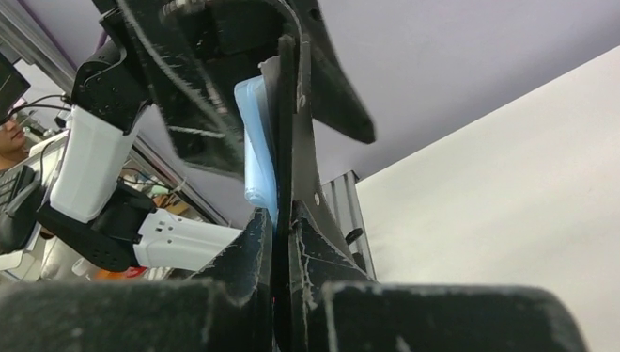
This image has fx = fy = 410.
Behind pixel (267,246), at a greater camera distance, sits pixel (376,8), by 53.3 centimetres.
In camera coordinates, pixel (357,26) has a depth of 65.0 centimetres.
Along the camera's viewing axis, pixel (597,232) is 47.1 centimetres out.
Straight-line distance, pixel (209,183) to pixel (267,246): 73.8 centimetres.
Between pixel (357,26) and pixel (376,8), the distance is 4.0 centimetres.
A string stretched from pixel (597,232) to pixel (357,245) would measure 31.2 centimetres.
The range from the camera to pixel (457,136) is 71.0 centimetres.
